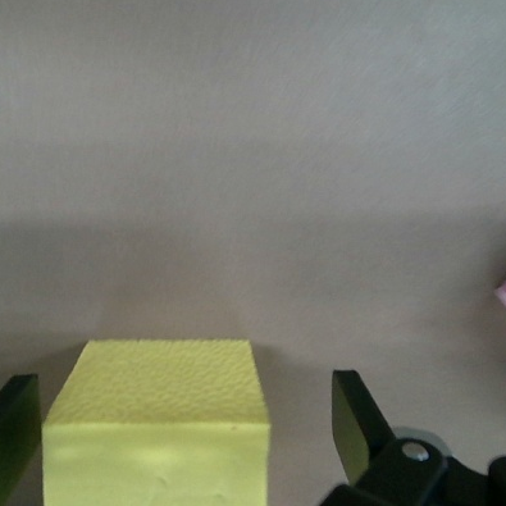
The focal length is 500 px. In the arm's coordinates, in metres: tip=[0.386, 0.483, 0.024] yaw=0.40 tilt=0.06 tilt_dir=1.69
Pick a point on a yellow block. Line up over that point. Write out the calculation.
Yellow block: pixel (158, 422)
Where the gripper would land: (187, 380)
Error right in the image ≈ -0.005 m
Error up in the image ≈ 0.005 m (measured in the arm's xy plane; from this camera angle, the point appears below the landing spot)
Image right, in the arm's axes = (cos(yaw), sin(yaw)) = (cos(0.40), sin(0.40)) = (0.921, 0.389)
Image up, in the arm's axes = (-sin(yaw), cos(yaw)) = (-0.389, 0.921)
Move = error right × image right + error up × image up = -0.005 × (0.921, 0.389) + 0.005 × (-0.389, 0.921) = (-0.007, 0.003) m
New position = tip + move = (0.386, 0.483) + (-0.007, 0.003) = (0.379, 0.486) m
Length of the move = √((-0.007)² + 0.003²) = 0.008 m
Lined up to begin with (within 0.02 m)? 0.008 < 0.02, so yes
